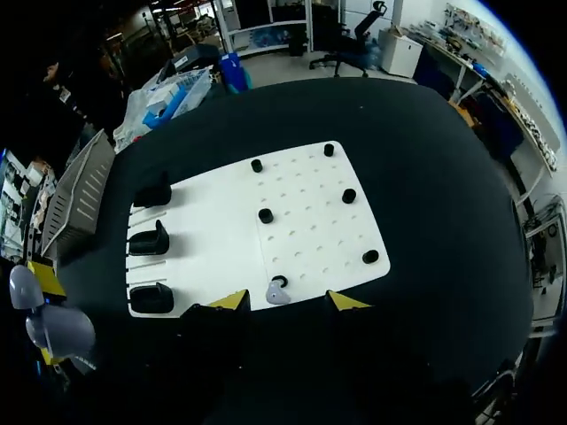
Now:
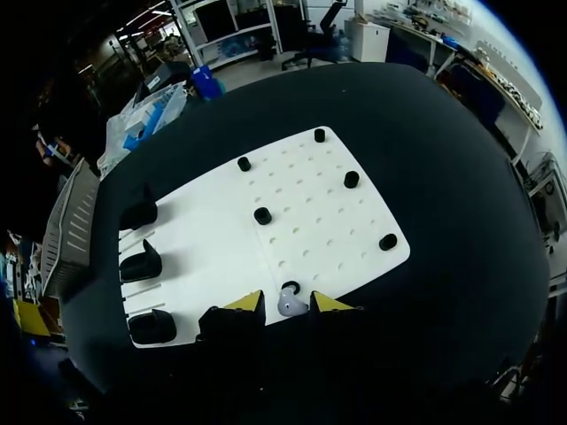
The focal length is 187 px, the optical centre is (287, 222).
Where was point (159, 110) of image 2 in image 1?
[183, 91]
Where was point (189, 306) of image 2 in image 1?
[188, 285]
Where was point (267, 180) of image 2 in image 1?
[274, 183]
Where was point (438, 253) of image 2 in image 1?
[417, 275]
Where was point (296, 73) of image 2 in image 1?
[319, 82]
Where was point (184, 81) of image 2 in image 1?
[211, 66]
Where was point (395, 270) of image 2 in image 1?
[373, 282]
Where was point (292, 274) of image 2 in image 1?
[283, 269]
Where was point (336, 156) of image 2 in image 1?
[340, 171]
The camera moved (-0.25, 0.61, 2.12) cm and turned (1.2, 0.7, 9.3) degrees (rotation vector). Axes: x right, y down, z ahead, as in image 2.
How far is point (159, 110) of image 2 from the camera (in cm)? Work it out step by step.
Same point in image 1: (183, 91)
Lens distortion: too large to triangulate
Depth by eye ≈ 45.0 cm
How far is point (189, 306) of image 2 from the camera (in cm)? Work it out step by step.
Same point in image 1: (188, 285)
Lens distortion: too large to triangulate
Depth by eye ≈ 13.5 cm
